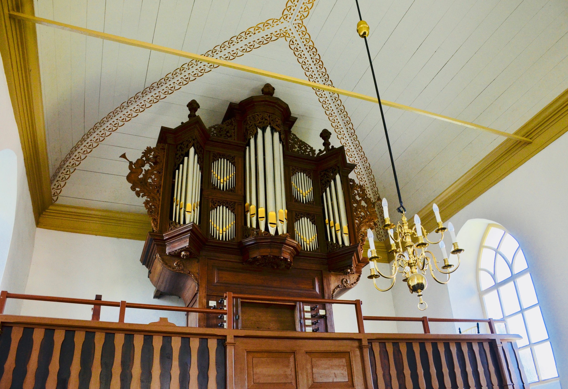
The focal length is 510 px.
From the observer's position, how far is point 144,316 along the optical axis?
8078 millimetres

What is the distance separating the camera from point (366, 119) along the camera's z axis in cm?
940

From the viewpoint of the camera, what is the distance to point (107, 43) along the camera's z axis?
740cm

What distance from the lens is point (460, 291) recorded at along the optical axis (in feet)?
27.1

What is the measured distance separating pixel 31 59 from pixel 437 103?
19.4 feet

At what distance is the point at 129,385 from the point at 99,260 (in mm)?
3633

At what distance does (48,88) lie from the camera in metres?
6.99

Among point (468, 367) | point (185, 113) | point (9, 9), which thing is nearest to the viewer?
point (9, 9)

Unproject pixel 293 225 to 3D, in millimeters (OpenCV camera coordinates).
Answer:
(153, 480, 7922)

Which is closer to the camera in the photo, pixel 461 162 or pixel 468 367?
pixel 468 367

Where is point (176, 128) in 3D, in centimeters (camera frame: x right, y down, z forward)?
(-170, -104, 809)

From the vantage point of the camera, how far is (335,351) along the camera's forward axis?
6.05 metres

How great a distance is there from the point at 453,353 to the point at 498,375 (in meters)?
0.67

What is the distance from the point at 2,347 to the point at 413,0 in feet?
22.6

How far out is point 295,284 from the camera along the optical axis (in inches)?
299

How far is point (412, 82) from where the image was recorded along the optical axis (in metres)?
8.38

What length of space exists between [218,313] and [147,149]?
3.11m

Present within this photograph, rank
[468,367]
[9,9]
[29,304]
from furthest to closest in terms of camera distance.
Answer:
[29,304] > [468,367] > [9,9]

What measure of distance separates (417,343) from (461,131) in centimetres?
358

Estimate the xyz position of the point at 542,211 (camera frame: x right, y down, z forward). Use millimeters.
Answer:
(3427, 227, 6781)

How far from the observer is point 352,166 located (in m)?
8.95

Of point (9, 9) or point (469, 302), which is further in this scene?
point (469, 302)
